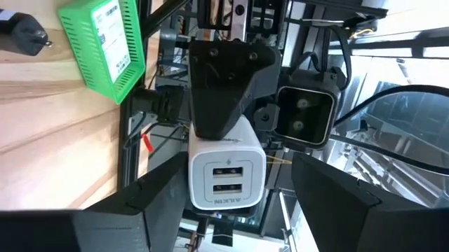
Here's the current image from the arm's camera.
<question>Suppose the black plug were placed in the white charger's spot. Would it appear smaller in the camera image than it does now?</question>
<answer>no</answer>
<question>In the image, which direction should the white charger be nudged to increase its distance from the black plug, left or right?</question>
<answer>right</answer>
<question>If an editor dragged the two together until they overlapped, respecting occlusion by depth, which of the white charger or the black plug would stay fully visible?</question>
<answer>the white charger</answer>
<question>Should I tell a person facing the camera to turn to their left from the white charger to find the black plug?</question>
<answer>no</answer>
